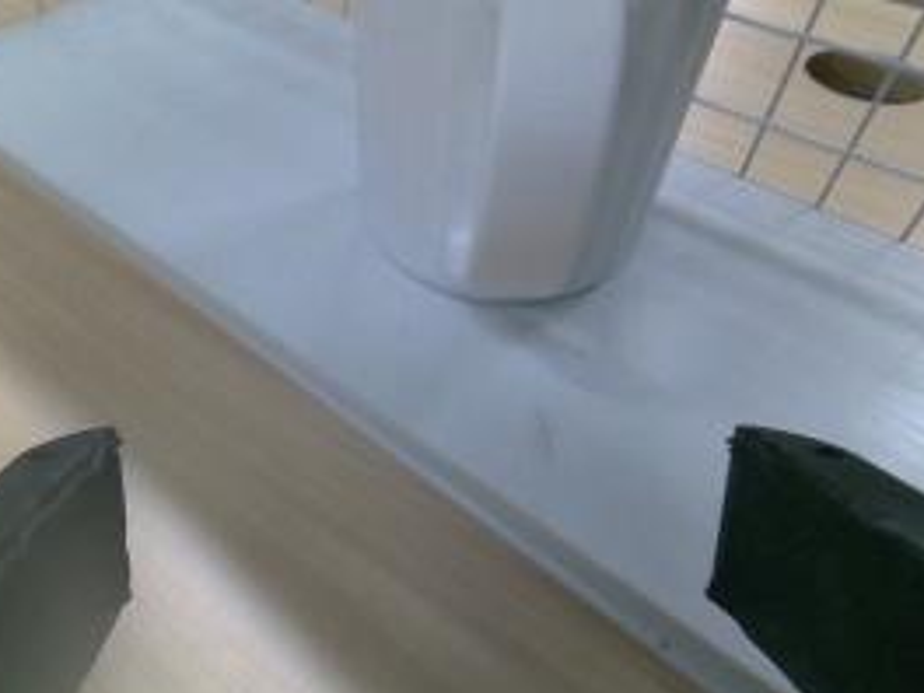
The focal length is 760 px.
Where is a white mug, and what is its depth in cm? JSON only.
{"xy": [593, 78], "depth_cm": 12.7}
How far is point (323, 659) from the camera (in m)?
0.160
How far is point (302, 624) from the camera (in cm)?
16.5
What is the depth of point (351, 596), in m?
0.169
